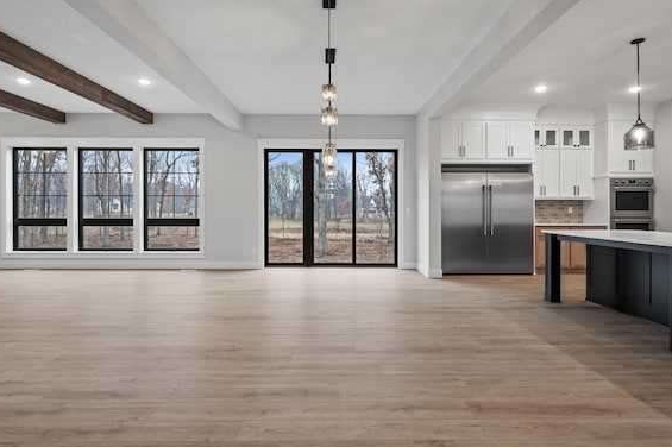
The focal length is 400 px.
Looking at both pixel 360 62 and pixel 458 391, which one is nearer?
pixel 458 391

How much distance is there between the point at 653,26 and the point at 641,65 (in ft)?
4.37

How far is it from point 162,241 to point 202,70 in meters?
3.81

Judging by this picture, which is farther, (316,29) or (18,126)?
(18,126)

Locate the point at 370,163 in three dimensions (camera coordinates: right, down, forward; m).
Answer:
(0.65, -1.14, 7.65)

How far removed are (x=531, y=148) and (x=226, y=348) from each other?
6049 millimetres

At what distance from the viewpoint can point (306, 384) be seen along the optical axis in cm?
260

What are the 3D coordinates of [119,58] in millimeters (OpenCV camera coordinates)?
(-2534, -1929, 4621)

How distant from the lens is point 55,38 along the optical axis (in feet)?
13.3

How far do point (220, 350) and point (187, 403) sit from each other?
884mm

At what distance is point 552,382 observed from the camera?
2.65 metres

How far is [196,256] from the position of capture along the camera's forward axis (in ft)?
24.5

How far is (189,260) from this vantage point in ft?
24.5

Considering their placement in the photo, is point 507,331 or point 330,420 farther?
point 507,331

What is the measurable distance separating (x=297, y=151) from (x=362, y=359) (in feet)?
17.2

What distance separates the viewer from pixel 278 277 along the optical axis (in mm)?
6565

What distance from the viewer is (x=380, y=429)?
2077 millimetres

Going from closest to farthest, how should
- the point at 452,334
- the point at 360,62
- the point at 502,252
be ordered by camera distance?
the point at 452,334, the point at 360,62, the point at 502,252

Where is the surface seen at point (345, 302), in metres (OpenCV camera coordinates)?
(0.11, 0.95, 4.87)

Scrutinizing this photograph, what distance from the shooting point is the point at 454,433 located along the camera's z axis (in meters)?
2.06

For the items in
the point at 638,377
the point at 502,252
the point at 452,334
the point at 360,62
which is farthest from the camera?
the point at 502,252

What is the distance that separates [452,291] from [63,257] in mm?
6884

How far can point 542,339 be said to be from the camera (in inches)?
139
